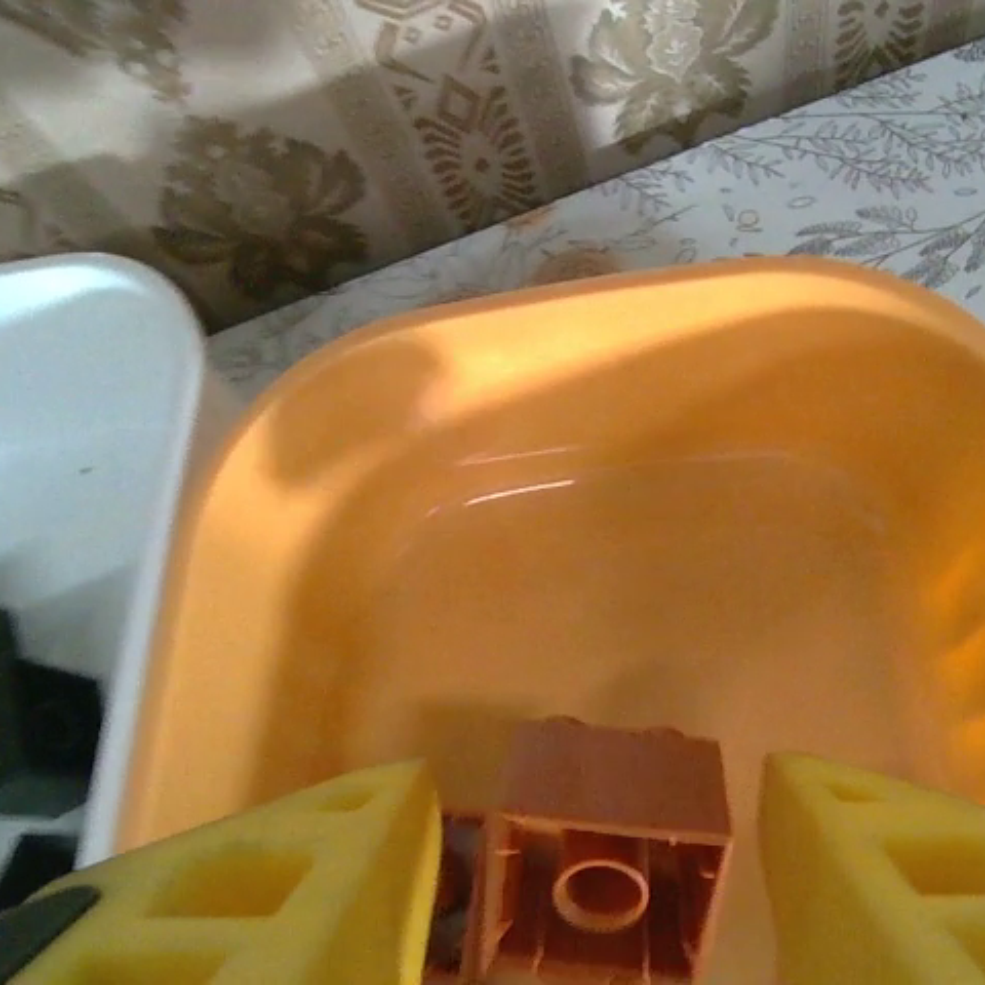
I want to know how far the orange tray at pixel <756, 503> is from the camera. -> Looks like 20.0 cm.
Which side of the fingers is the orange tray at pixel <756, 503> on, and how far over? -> 4.1 cm right, more or less.
